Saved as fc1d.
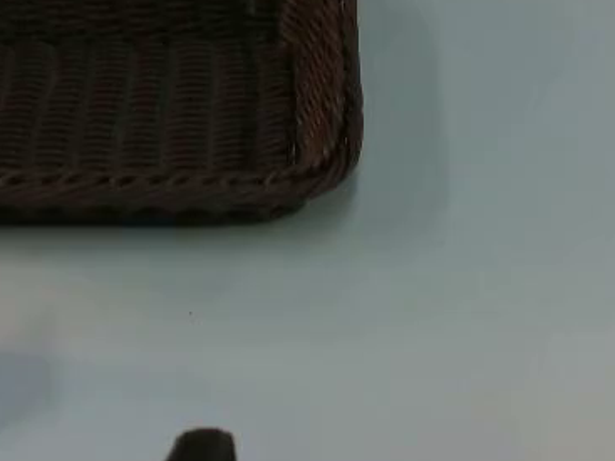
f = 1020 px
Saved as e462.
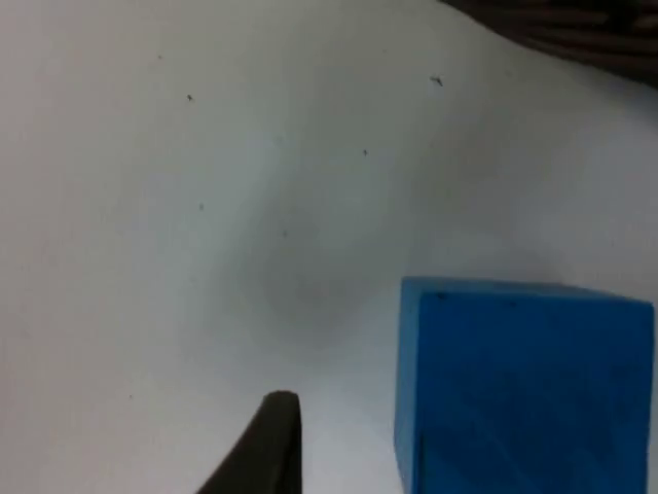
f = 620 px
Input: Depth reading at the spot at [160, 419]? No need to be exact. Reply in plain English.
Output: The distance from the camera to the spot at [160, 419] comes out to 19 cm.
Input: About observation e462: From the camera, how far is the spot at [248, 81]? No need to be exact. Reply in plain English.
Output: The range from the camera to the spot at [248, 81] is 19 cm.
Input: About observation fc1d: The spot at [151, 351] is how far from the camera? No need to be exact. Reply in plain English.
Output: The photo places the spot at [151, 351] at a depth of 46 cm.
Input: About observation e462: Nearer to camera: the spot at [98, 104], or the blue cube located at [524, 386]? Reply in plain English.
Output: In the depth comparison of the spot at [98, 104] and the blue cube located at [524, 386], the closer one is the blue cube located at [524, 386].
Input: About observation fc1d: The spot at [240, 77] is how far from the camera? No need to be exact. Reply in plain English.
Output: From where the picture was taken, the spot at [240, 77] is about 57 cm away.
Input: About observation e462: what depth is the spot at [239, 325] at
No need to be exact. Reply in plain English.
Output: Measured from the camera, the spot at [239, 325] is 19 cm away.
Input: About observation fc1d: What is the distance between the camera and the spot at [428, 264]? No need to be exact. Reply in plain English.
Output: Along the camera's viewing axis, the spot at [428, 264] is 49 cm out.
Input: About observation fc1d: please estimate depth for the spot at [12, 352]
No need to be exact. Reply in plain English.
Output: From where the picture was taken, the spot at [12, 352] is about 47 cm away.
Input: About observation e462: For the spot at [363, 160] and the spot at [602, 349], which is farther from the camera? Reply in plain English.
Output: Between the spot at [363, 160] and the spot at [602, 349], the object deeper in the scene is the spot at [363, 160].
